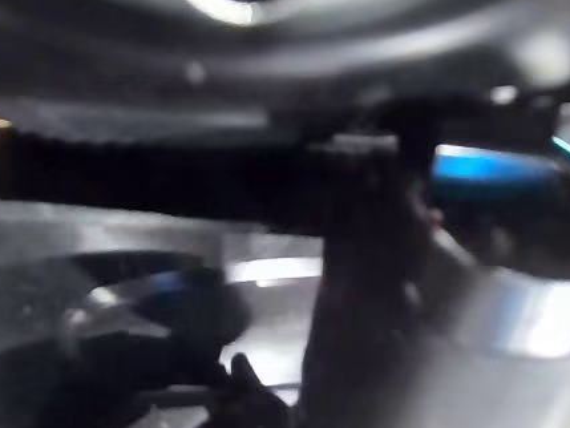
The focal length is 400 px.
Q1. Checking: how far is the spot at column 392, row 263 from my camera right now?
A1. roughly 5.5 cm

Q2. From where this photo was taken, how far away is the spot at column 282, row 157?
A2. roughly 6.5 cm

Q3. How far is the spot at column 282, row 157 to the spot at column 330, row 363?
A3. roughly 3.5 cm

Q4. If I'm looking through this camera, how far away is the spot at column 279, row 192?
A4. roughly 6.9 cm

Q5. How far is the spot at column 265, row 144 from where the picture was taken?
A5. roughly 6.0 cm

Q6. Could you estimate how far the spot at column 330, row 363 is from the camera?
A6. roughly 6.6 cm

